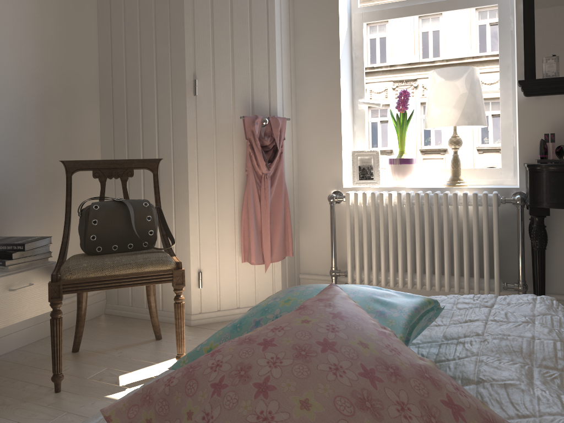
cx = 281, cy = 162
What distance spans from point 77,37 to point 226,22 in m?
0.83

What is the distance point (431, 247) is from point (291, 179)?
89 centimetres

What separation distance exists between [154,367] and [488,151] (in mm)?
2113

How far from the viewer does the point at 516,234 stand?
99.7 inches

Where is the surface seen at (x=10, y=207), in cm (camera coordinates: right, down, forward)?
(-129, 21, 231)

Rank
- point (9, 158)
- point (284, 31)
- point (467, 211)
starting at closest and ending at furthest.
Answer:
point (9, 158), point (467, 211), point (284, 31)

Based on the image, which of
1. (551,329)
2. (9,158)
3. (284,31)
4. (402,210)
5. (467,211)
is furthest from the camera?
(284,31)

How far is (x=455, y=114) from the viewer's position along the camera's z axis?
258 cm

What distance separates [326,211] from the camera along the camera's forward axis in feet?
9.69

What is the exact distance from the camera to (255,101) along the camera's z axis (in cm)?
272

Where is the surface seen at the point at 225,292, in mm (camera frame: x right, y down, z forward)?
(-309, 712, 2657)

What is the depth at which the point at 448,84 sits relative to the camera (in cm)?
261

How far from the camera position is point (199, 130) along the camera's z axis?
2.61m

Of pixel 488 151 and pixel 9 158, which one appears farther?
pixel 488 151

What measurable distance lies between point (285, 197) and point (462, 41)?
54.8 inches

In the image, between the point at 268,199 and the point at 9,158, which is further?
the point at 268,199

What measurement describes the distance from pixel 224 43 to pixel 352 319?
2265 millimetres

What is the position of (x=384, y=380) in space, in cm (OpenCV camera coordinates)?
(11, 23, 50)

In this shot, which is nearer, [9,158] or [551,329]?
[551,329]

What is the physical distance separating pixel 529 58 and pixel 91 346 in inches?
102

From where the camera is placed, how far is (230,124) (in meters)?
2.67

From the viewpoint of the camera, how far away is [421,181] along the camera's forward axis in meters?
2.98

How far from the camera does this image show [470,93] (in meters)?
2.58
